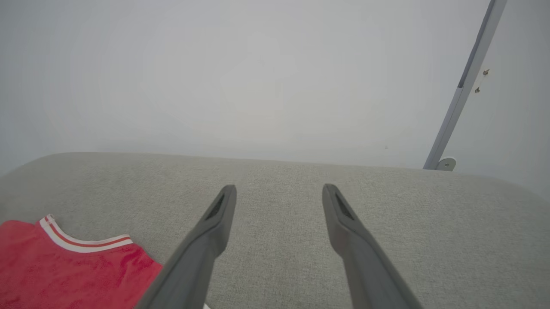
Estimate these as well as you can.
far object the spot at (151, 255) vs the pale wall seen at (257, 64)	The pale wall seen at (257, 64).
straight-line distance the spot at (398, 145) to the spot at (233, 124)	0.406 metres.
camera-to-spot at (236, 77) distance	0.474 metres.
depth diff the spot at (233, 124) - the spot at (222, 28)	0.120 metres.
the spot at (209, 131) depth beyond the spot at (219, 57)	0.108 metres.
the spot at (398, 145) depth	0.512 metres.
